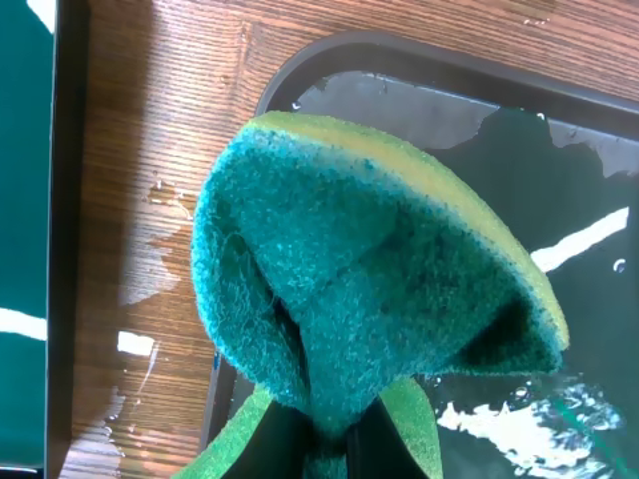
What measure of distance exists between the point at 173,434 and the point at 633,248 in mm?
277

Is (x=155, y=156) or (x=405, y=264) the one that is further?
(x=155, y=156)

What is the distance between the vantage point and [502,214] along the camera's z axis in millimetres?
219

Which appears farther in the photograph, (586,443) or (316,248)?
(586,443)

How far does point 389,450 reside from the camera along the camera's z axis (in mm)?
61

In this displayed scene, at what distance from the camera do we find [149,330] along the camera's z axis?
22.7 cm

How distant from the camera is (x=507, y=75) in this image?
7.68 inches

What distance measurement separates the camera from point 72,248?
0.673 ft

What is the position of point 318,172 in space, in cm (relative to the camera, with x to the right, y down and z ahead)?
(0.0, -1.0, 6.7)

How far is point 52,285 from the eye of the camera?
0.190 metres

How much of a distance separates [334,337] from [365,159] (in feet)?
0.104

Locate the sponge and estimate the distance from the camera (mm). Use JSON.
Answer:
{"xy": [356, 278], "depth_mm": 74}

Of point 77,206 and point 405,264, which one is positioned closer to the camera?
point 405,264

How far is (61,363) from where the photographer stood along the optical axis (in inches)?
8.37

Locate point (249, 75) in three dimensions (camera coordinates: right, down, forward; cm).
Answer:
(-3.1, -7.4, 19.4)

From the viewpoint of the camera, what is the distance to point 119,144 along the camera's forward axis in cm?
19.9

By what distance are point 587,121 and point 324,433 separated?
0.205m

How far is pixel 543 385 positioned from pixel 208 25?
26.4 cm
